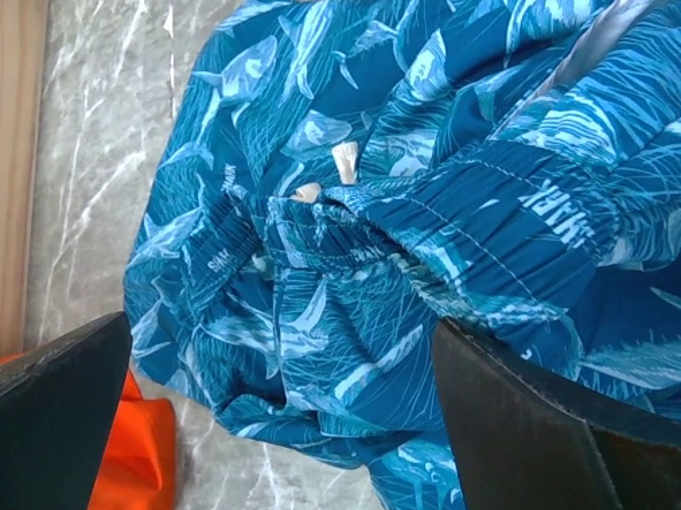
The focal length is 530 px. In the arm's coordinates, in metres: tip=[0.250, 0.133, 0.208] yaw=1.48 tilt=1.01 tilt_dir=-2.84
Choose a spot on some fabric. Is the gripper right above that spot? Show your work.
Fabric: at (522, 98)
Where the gripper would land: (397, 308)
Gap right in the picture ≈ 0.052 m
Gap up in the picture ≈ 0.080 m
Picture right, in the arm's axes = (cos(yaw), sin(yaw)) = (cos(1.48), sin(1.48)) = (0.091, 0.996)
Picture up, in the arm's axes = (-sin(yaw), cos(yaw)) = (-0.996, 0.091)
Move = gap right * picture right + gap up * picture up = 0.052 * (0.091, 0.996) + 0.080 * (-0.996, 0.091) = (-0.075, 0.059) m
New position = tip + move = (0.250, 0.133) + (-0.075, 0.059) = (0.175, 0.192) m
Length of the move = sqrt((-0.075)^2 + 0.059^2) = 0.095 m
Lined up (within 0.02 m)? 0.095 >= 0.02, so no
